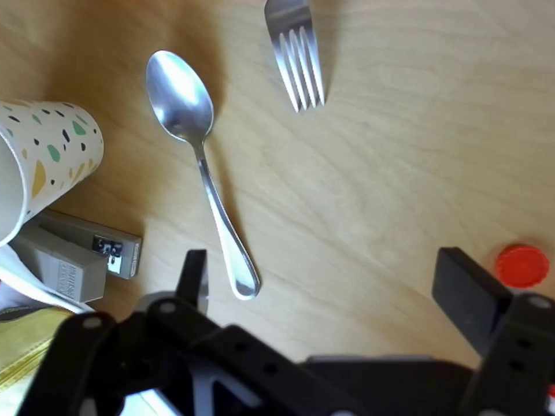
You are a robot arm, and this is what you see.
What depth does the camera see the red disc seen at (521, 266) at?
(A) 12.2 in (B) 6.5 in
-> A
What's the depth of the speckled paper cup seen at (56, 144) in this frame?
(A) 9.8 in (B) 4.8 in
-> A
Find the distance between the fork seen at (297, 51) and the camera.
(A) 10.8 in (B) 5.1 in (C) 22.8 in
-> A
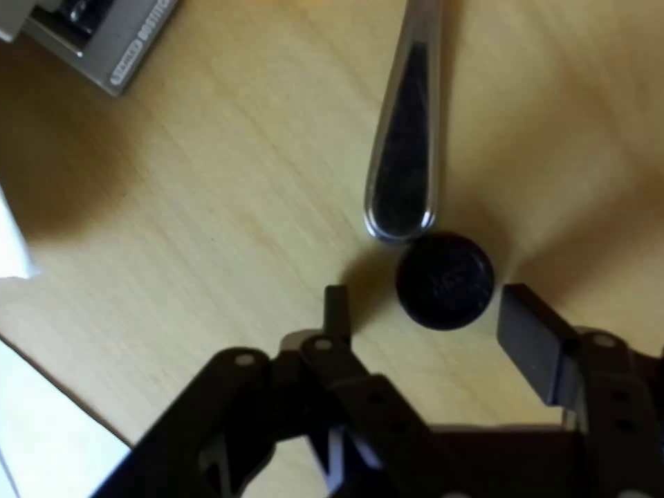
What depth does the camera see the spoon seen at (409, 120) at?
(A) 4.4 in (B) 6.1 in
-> B
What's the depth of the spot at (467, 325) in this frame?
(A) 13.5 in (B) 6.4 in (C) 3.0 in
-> B
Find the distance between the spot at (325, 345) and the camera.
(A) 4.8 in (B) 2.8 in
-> A
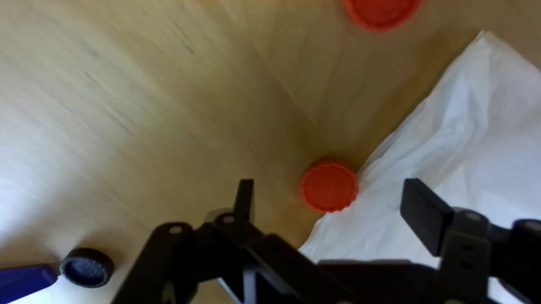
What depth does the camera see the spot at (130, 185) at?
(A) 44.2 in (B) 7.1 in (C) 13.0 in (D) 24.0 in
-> B
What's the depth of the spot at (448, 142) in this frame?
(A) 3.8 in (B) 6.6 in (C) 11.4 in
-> B
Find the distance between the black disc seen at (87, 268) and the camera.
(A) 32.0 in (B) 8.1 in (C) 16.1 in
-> B
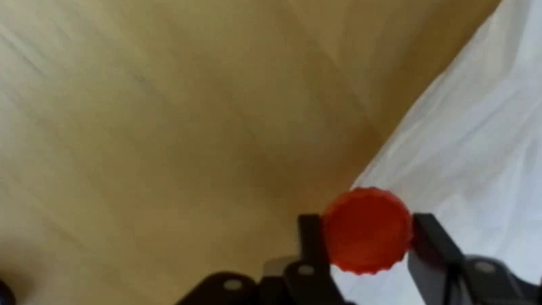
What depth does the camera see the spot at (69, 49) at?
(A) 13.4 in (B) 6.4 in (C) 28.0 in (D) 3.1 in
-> B
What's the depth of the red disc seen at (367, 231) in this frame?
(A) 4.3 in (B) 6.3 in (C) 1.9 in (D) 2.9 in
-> B
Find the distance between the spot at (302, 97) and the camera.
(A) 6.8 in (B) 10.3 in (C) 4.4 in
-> A
